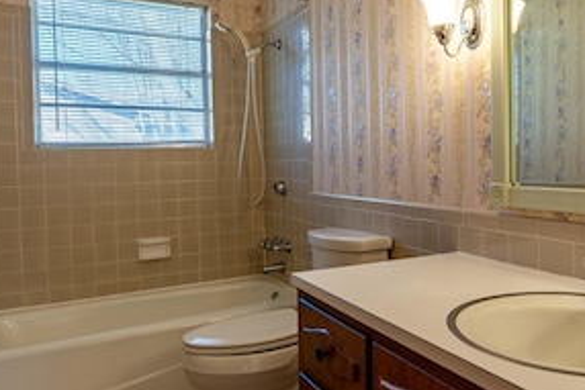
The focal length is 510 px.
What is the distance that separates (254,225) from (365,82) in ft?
5.14

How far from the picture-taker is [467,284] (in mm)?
1203

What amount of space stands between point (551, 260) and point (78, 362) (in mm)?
2058

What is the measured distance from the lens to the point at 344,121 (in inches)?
90.6

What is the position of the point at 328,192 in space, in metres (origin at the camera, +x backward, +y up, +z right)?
(-2.49, 0.01, 0.20)

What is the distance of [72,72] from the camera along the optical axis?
310 cm

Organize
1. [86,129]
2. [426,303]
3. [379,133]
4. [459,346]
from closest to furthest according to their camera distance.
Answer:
1. [459,346]
2. [426,303]
3. [379,133]
4. [86,129]

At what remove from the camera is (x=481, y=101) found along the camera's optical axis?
4.77 ft

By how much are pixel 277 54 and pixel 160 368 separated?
180 cm

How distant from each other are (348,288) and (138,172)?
2.24m

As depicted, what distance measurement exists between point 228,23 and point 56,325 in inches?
76.1

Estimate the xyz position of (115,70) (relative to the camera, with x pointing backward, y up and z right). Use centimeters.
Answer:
(-317, 72, -95)

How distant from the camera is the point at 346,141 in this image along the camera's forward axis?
229 cm

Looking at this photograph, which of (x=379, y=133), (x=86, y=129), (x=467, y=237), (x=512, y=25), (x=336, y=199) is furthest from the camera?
(x=86, y=129)

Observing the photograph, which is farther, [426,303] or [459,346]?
[426,303]

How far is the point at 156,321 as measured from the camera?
118 inches

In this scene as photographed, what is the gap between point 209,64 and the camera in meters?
3.31

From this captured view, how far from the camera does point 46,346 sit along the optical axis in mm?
2475

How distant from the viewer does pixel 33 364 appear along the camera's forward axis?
2.43 metres

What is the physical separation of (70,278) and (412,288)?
241 centimetres

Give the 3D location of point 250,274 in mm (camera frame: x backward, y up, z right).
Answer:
(-3446, -502, -220)

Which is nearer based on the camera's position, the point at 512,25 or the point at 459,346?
the point at 459,346

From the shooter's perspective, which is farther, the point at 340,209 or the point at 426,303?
the point at 340,209
